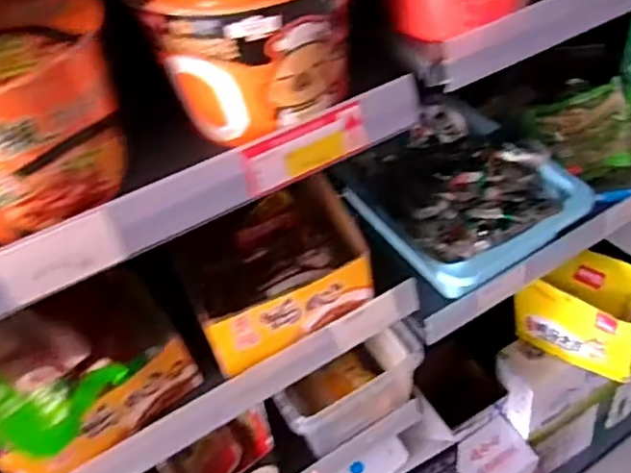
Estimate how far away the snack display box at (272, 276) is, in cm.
58.1
